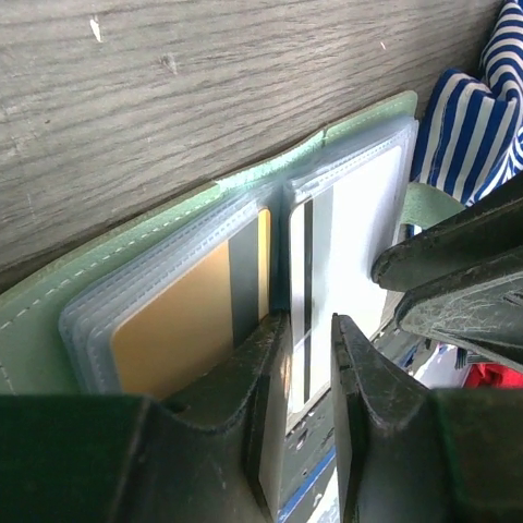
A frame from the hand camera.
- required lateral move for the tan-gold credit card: left
